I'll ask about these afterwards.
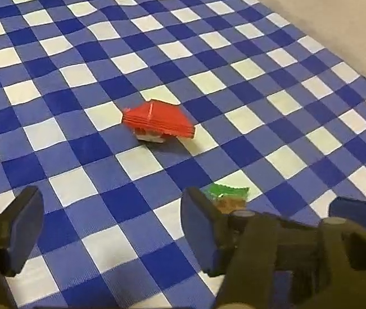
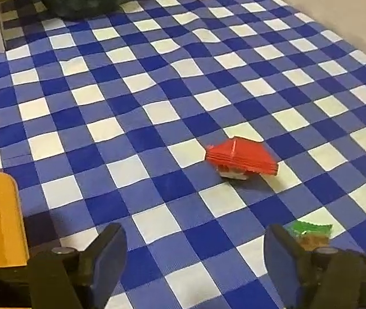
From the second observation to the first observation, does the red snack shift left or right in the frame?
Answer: left
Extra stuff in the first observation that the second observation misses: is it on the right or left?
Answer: right
